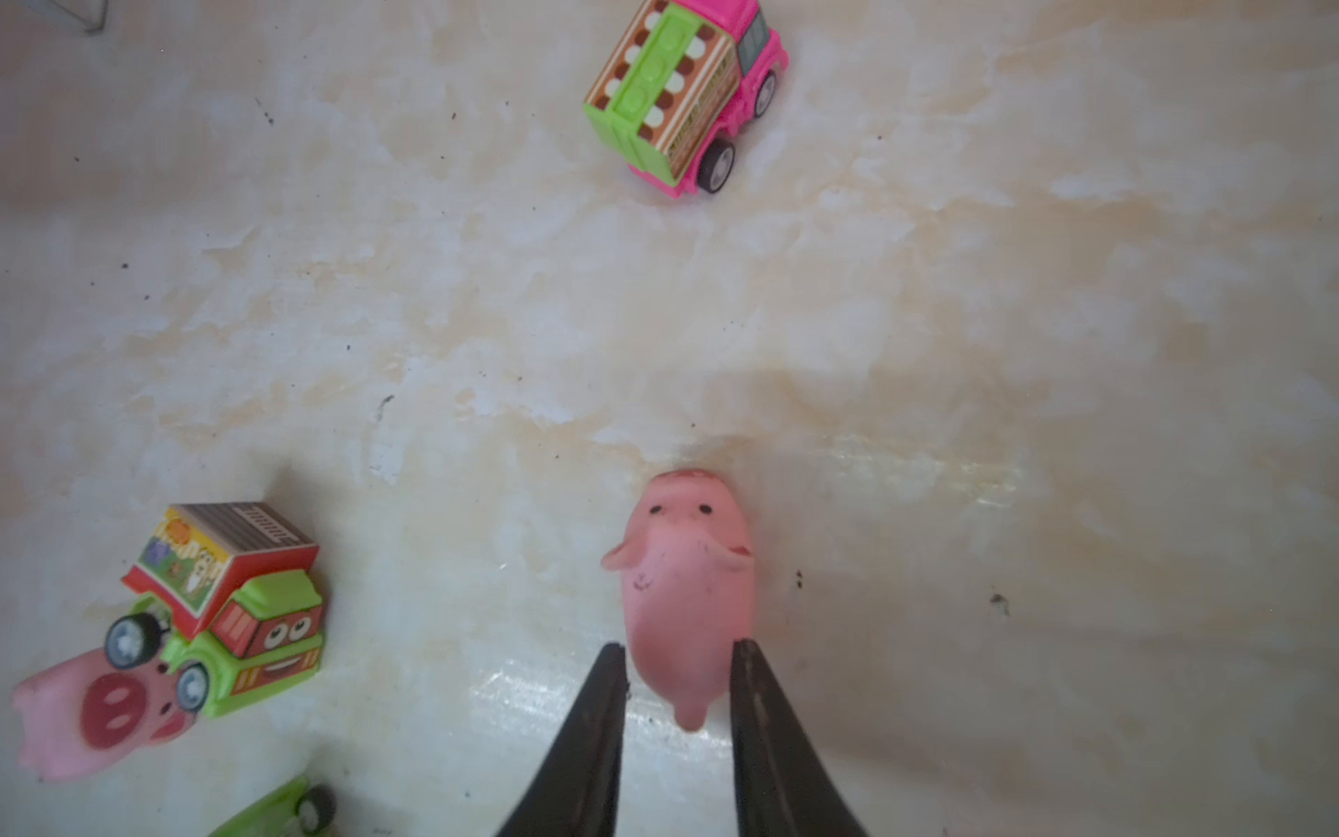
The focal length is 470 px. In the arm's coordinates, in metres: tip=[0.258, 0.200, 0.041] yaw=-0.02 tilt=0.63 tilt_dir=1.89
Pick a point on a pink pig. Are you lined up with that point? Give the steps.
Pink pig: pixel (681, 556)
Spot straight below the gripper: (671, 663)
Offset right in the picture: about 0.002 m
Offset up in the picture: about 0.020 m
Picture right, in the arm's axes = (cos(yaw), sin(yaw)) = (cos(-0.02), sin(-0.02)) = (1.000, -0.020)
Picture up, in the arm's axes = (-sin(yaw), cos(yaw)) = (0.020, 1.000)
Move = offset right * picture right + offset up * picture up = 0.002 * (1.000, -0.020) + 0.020 * (0.020, 1.000) = (0.002, 0.020) m
Goal = tip + move = (0.258, 0.200) + (0.002, 0.020) = (0.260, 0.220) m
Distance to move = sqrt(0.002^2 + 0.020^2) = 0.02010 m
Lined up (within 0.02 m)? 0.02010 >= 0.02, so no
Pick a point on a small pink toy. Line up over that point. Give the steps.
Small pink toy: pixel (123, 713)
Spot straight below the gripper: (671, 663)
Offset right in the picture: about -0.162 m
Offset up in the picture: about -0.027 m
Picture right, in the arm's axes = (cos(yaw), sin(yaw)) = (cos(-0.02), sin(-0.02)) = (1.000, -0.020)
Picture up, in the arm's axes = (-sin(yaw), cos(yaw)) = (0.020, 1.000)
Move = offset right * picture right + offset up * picture up = -0.162 * (1.000, -0.020) + (-0.027) * (0.020, 1.000) = (-0.163, -0.024) m
Goal = tip + move = (0.258, 0.200) + (-0.163, -0.024) = (0.095, 0.176) m
Distance to move = sqrt((-0.163)^2 + (-0.024)^2) = 0.165 m
Already lined up (within 0.02 m)? 0.165 >= 0.02, so no
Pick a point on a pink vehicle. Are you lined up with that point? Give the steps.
Pink vehicle: pixel (690, 74)
Spot straight below the gripper: (671, 663)
Offset right in the picture: about 0.007 m
Offset up in the picture: about 0.117 m
Picture right, in the arm's axes = (cos(yaw), sin(yaw)) = (cos(-0.02), sin(-0.02)) = (1.000, -0.020)
Picture up, in the arm's axes = (-sin(yaw), cos(yaw)) = (0.020, 1.000)
Move = offset right * picture right + offset up * picture up = 0.007 * (1.000, -0.020) + 0.117 * (0.020, 1.000) = (0.009, 0.117) m
Goal = tip + move = (0.258, 0.200) + (0.009, 0.117) = (0.267, 0.317) m
Distance to move = sqrt(0.009^2 + 0.117^2) = 0.117 m
Lined up (within 0.02 m)? 0.117 >= 0.02, so no
